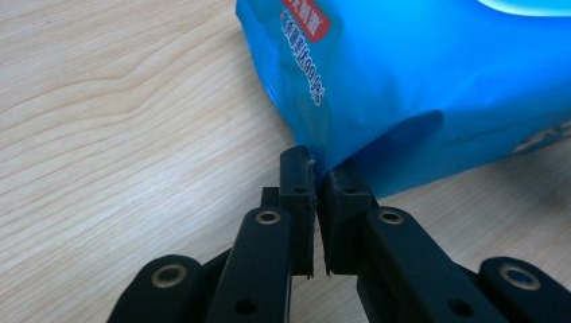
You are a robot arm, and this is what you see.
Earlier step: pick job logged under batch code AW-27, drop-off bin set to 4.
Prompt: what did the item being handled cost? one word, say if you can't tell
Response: Unknown

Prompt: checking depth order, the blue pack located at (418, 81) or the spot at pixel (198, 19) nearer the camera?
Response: The blue pack located at (418, 81)

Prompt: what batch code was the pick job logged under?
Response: Batch code AW-27

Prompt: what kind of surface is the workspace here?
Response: It's a light tabletop with a wood-grain pattern.

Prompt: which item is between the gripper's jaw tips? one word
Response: Packet

